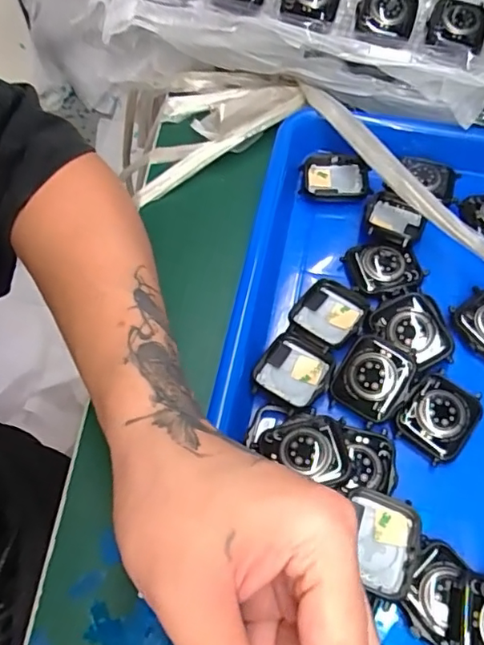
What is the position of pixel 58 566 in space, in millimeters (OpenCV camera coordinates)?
(-89, 118, 268)

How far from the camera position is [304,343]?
1.018 ft

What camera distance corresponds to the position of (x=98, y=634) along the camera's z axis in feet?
0.839

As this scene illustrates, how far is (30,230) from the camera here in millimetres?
310

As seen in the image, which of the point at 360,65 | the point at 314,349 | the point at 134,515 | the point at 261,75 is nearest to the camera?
the point at 134,515

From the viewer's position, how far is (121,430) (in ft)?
0.681

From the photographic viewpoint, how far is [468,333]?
1.018 ft

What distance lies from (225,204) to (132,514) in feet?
0.849

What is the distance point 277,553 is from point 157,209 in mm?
265

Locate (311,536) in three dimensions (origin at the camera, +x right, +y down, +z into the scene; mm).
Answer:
(21, 66, 168)

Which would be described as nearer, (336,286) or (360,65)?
(336,286)

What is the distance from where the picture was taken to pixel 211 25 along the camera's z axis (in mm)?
367

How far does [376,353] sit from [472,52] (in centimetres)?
21.2

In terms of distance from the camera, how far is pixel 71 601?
0.859 ft

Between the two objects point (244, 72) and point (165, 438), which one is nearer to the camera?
point (165, 438)

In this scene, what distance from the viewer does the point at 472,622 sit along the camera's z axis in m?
0.237

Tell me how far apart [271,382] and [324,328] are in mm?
51

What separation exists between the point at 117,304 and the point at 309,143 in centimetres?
20.0

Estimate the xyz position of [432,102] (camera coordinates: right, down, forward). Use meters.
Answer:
(0.127, -0.147, 0.353)

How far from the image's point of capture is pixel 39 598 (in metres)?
0.263

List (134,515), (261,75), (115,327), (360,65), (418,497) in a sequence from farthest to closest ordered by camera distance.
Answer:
(261,75)
(360,65)
(418,497)
(115,327)
(134,515)

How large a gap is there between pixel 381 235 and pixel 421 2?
0.562ft

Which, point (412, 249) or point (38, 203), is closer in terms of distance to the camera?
point (38, 203)
